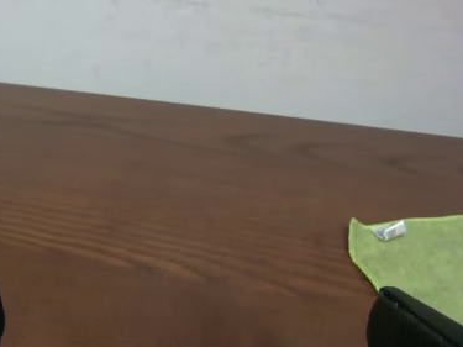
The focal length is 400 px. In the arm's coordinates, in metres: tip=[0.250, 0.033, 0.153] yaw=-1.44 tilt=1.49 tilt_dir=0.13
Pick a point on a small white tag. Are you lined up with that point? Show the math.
Small white tag: at (387, 232)
Going straight down, the gripper lands: below the picture
Gap right in the picture ≈ 0.203 m
Gap up in the picture ≈ 0.231 m
Picture right, in the arm's axes = (cos(yaw), sin(yaw)) = (cos(-1.44), sin(-1.44)) = (0.130, -0.991)
Picture up, in the arm's axes = (-sin(yaw), cos(yaw)) = (0.991, 0.130)
Move = gap right × picture right + gap up × picture up = 0.203 × (0.130, -0.991) + 0.231 × (0.991, 0.130) = (0.255, -0.171) m
Target = tip + move = (0.250, 0.033) + (0.255, -0.171) = (0.505, -0.138) m
Distance to move = √(0.255² + (-0.171)²) = 0.307 m
Lined up (within 0.02 m)? 0.307 ≥ 0.02, so no
